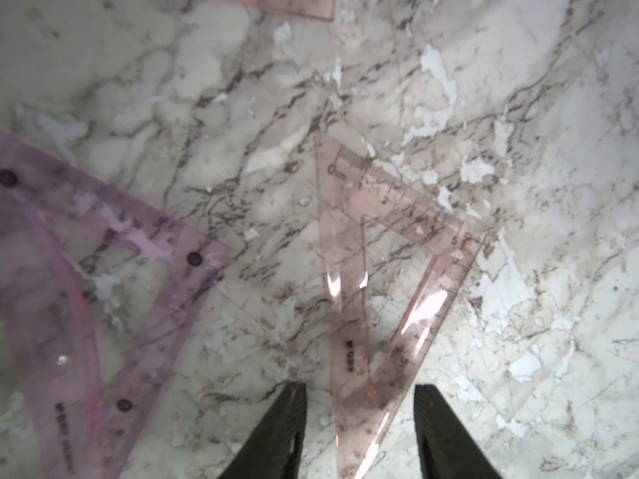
In the tool frame, the purple triangular ruler at x=97, y=289's up/down displacement from the approach line is 4.0 cm up.
With respect to the fingers, the purple triangular ruler at x=97, y=289 is located on the left.
